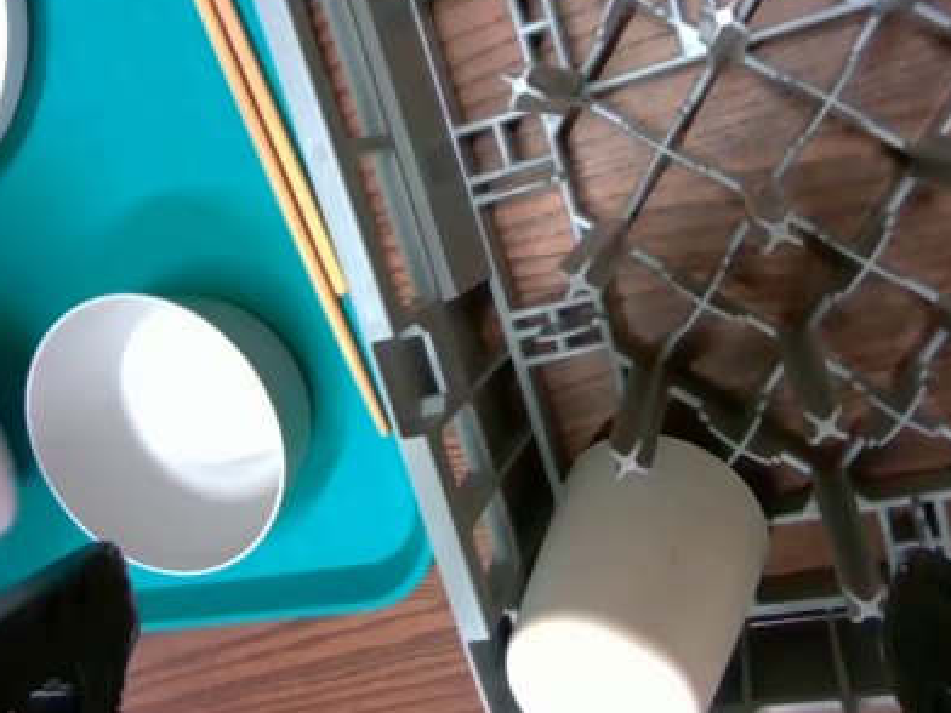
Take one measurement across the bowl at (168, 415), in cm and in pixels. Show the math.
True size ≈ 11.4 cm
Opposite edges: (168, 299), (168, 571)
Size in pixels = 571 − 299 = 272 px
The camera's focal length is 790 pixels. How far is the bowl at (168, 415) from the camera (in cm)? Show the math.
Depth = focal length × true size ÷ size in pixels = 790 × 11.4 ÷ 272 = 33.1 cm
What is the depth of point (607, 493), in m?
0.253
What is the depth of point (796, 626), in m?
0.296
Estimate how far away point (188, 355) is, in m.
0.348
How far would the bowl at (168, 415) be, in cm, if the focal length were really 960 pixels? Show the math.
Depth = focal length × true size ÷ size in pixels = 960 × 11.4 ÷ 272 = 40.2 cm
